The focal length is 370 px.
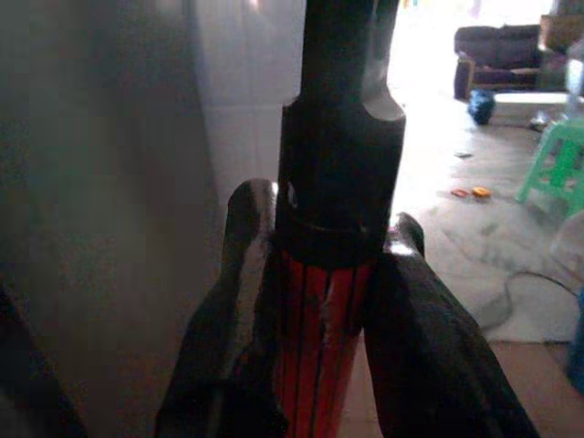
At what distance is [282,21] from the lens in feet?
2.463

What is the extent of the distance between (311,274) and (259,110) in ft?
2.627

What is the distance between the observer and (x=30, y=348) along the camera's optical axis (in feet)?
1.023

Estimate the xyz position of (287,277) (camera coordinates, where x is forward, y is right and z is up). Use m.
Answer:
(0.075, -0.001, -0.012)

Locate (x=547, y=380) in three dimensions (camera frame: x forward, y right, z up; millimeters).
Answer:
(942, 644, -412)

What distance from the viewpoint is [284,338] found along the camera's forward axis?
0.275ft

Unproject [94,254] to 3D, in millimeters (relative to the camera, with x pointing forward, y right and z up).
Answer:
(388, -209, -38)

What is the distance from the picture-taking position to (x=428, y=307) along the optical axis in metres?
0.064

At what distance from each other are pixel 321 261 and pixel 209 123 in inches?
32.60

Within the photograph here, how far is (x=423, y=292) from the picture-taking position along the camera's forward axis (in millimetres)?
67

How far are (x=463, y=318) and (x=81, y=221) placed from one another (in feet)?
1.282

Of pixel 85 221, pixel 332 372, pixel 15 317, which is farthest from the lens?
pixel 85 221

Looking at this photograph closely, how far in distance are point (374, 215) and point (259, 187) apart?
0.041m

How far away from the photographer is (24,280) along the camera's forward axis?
0.302m

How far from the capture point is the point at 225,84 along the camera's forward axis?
0.807 m

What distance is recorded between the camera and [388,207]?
2.72 inches

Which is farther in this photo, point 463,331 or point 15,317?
point 15,317

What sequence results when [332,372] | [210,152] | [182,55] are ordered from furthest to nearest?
[210,152] → [182,55] → [332,372]

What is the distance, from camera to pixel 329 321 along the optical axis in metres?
0.077

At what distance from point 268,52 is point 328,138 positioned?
79.2cm

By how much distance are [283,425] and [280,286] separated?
24 mm

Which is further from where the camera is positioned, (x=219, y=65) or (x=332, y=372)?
(x=219, y=65)
